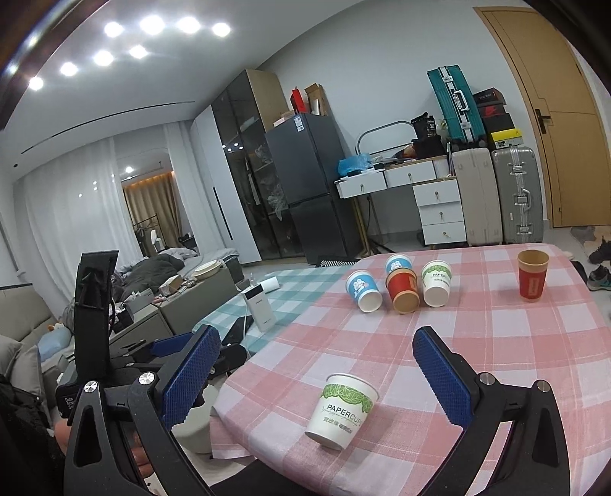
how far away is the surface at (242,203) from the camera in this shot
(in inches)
113.0
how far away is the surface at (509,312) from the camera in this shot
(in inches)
12.4
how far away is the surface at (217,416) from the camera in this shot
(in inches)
13.2
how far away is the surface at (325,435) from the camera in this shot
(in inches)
8.0
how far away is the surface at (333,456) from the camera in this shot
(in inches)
8.4
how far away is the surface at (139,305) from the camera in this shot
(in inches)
39.3
